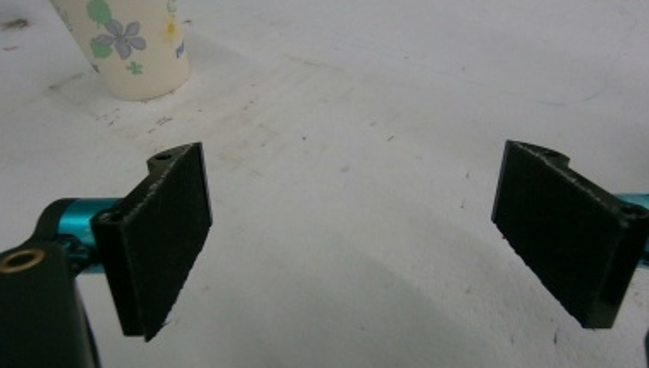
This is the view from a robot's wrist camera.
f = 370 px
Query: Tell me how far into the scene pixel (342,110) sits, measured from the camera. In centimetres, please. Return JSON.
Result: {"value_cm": 21.2}
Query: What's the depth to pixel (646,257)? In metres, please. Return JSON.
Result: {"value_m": 0.072}
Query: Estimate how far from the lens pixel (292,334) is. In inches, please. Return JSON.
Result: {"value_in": 4.9}
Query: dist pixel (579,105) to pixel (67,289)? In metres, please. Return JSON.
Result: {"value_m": 0.243}
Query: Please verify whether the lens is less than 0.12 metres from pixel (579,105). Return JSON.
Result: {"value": false}
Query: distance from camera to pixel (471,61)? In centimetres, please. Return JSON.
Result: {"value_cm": 24.6}
